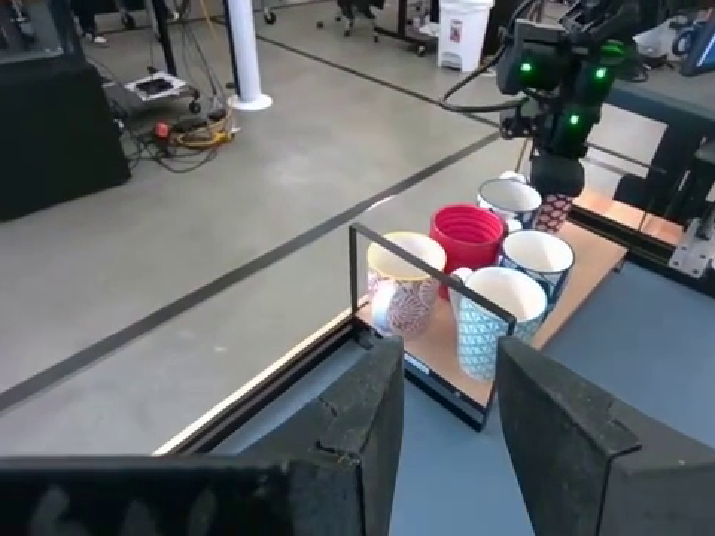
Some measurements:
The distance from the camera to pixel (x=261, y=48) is 4699 millimeters.
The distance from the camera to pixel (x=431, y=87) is 4045 millimeters.
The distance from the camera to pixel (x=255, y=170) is 2799 millimeters.
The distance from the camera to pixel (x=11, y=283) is 2025 millimeters.
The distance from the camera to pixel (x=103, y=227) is 2335 millimeters.
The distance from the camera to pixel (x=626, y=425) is 62 millimeters.
